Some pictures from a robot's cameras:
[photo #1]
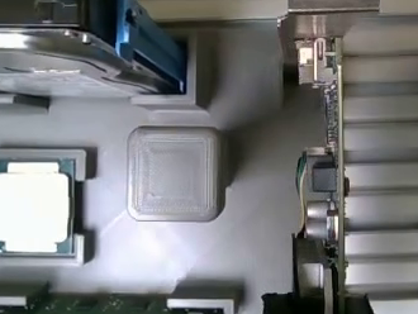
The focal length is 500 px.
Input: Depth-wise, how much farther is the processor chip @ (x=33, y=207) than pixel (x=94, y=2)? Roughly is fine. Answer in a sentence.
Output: The processor chip @ (x=33, y=207) is farther by 138 millimeters.
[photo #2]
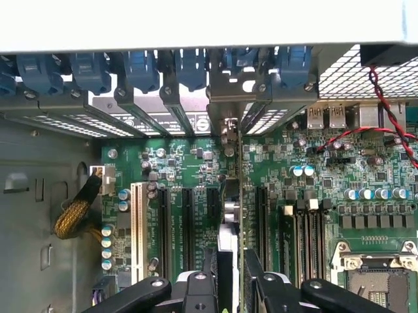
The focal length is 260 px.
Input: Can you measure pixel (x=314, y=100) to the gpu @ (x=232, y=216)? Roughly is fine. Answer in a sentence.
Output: I get 86 millimeters.
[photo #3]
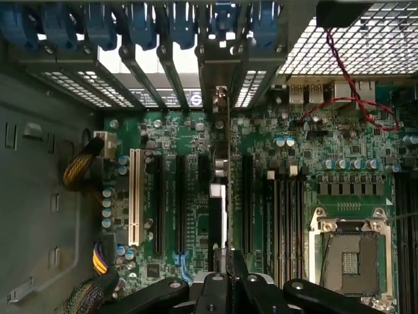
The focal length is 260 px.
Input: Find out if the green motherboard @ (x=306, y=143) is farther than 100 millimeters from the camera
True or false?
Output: true
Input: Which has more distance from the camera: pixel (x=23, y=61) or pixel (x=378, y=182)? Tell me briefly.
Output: Pixel (x=378, y=182), I'd say.
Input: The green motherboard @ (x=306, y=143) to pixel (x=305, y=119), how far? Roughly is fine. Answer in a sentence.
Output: That's roughly 23 millimeters.
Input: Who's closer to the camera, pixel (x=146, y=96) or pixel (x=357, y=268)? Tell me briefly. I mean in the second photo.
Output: Pixel (x=146, y=96), it seems.
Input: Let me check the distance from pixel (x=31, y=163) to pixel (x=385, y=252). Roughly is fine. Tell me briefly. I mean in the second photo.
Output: Straight line: 271 millimeters.
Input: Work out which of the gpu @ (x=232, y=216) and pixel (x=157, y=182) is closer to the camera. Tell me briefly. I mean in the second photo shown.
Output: Going with the gpu @ (x=232, y=216).
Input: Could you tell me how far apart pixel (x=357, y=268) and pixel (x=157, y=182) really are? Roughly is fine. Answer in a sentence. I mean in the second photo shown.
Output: That's roughly 181 millimeters.
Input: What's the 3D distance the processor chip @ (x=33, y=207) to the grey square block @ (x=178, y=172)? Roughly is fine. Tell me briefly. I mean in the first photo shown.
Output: Around 165 millimeters, point to point.
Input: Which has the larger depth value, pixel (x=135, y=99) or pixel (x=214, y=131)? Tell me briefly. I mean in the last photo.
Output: Farther: pixel (x=214, y=131)
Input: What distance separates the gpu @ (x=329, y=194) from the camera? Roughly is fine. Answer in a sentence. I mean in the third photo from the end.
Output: Its depth is about 142 millimeters.
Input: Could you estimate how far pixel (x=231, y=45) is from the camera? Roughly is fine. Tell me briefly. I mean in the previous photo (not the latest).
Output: Approximately 70 millimeters.
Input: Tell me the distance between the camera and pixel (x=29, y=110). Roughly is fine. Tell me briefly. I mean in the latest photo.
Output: Approximately 156 millimeters.
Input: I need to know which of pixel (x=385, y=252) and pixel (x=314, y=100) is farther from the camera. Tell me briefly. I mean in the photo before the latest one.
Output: pixel (x=385, y=252)
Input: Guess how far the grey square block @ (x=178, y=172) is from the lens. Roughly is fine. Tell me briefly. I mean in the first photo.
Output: Maybe 153 millimeters.
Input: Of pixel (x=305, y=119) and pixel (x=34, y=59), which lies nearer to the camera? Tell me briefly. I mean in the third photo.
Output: Should be pixel (x=34, y=59).
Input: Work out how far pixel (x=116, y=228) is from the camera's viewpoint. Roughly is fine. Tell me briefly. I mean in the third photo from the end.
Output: 301 millimeters from the camera.
